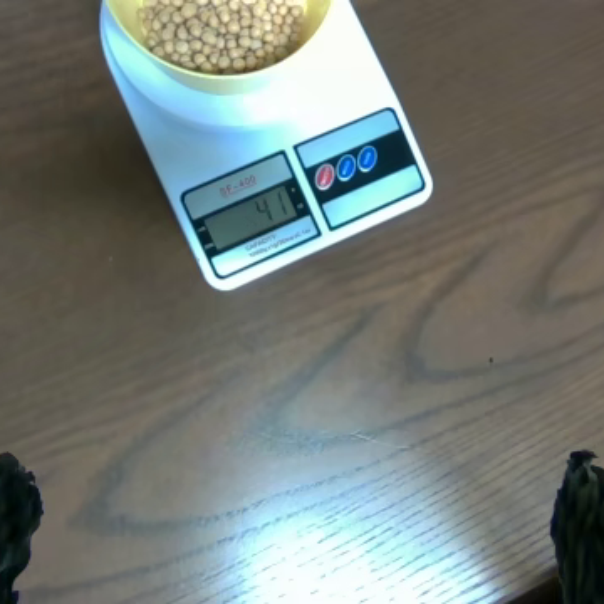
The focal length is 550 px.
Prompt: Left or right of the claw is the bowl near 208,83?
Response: Left!

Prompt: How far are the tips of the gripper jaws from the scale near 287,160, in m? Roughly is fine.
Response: My estimate: 0.26m.

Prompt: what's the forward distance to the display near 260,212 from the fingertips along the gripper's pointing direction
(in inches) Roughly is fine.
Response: That'd be 10in.

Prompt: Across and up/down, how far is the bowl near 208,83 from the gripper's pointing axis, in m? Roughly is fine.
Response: Aligning the claw with the bowl near 208,83 in the gripper's frame takes 0.05m to the left and 0.05m up.

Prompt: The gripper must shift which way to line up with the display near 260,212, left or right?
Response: The answer is left.

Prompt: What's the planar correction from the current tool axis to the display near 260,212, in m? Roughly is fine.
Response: It's 0.02m to the left and 0.02m down in the gripper's frame.

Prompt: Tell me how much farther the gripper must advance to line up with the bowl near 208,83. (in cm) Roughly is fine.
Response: The bowl near 208,83: 22cm.

